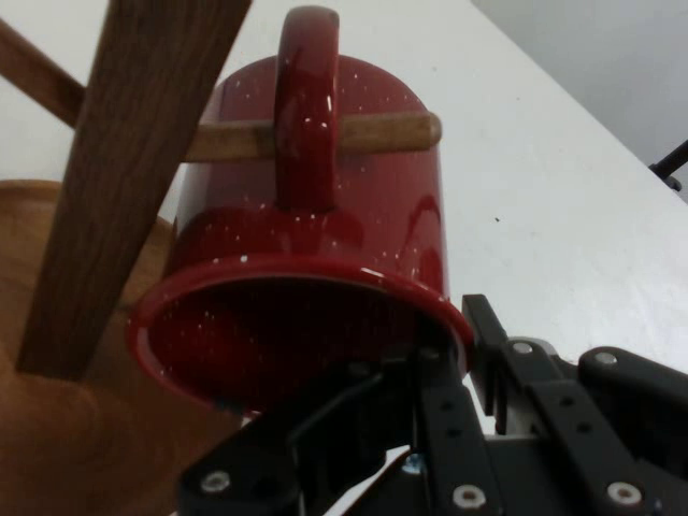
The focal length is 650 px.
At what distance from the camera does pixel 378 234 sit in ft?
0.502

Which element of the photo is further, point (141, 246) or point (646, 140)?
point (646, 140)

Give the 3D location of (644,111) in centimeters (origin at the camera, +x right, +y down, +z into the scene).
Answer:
(43.8, -21.4, 96.1)

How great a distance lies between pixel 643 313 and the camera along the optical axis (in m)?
0.457

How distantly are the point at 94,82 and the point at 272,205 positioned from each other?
0.046 m

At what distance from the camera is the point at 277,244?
0.143 m

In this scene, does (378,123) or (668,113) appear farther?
(668,113)

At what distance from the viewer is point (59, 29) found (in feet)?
1.094

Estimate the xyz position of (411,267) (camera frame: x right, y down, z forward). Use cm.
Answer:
(1.6, 0.2, 15.3)

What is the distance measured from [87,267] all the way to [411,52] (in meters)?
0.379

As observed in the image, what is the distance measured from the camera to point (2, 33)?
4.99 inches

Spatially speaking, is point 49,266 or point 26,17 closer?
point 49,266

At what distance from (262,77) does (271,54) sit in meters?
0.240

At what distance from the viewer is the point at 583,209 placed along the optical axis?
1.619ft

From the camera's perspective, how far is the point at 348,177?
0.529 ft

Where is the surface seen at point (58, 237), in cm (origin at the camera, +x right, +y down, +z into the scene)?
(-7.1, -0.5, 16.2)

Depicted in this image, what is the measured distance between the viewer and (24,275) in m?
0.241

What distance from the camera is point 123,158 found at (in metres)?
0.141

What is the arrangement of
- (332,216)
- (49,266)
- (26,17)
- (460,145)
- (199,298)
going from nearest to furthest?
(332,216) → (49,266) → (199,298) → (26,17) → (460,145)

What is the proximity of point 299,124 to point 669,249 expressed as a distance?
1.532 ft

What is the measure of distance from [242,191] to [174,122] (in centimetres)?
3.0

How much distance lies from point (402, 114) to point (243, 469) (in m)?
0.087

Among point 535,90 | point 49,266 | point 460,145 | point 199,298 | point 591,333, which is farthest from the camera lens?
point 535,90
